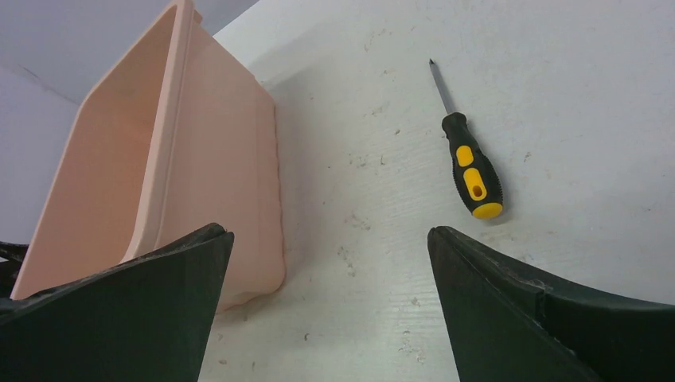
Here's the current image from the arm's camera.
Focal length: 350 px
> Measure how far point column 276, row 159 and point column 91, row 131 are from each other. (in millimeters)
About 229 millimetres
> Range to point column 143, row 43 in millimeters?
About 357 millimetres
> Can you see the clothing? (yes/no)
No
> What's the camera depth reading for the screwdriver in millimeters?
About 212 millimetres
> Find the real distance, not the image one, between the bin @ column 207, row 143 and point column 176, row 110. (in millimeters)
About 33 millimetres
